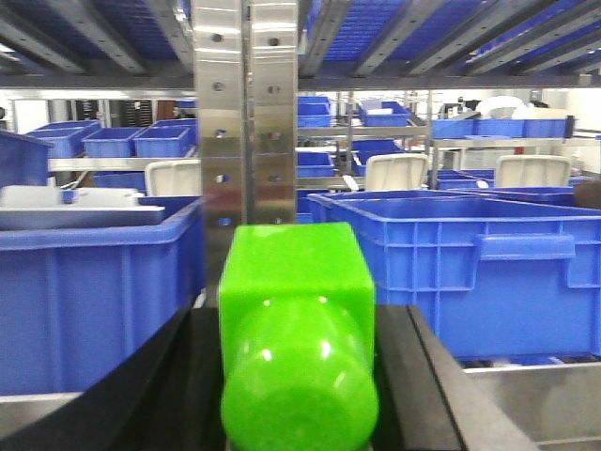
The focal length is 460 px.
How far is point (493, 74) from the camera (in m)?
1.06
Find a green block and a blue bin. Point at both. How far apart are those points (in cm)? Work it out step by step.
Green block: pixel (297, 309), depth ≈ 8.5 cm
Blue bin: pixel (86, 293), depth ≈ 44.5 cm
Difference in the image plane ≈ 20.4 cm
Depth difference = 44.5 - 8.5 = 36.0 cm
Straight-line distance = √(difference in the image plane² + depth difference²) = √(20.4² + 36.0²) = 41.4 cm
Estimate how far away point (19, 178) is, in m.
0.69
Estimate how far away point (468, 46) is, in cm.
94.8
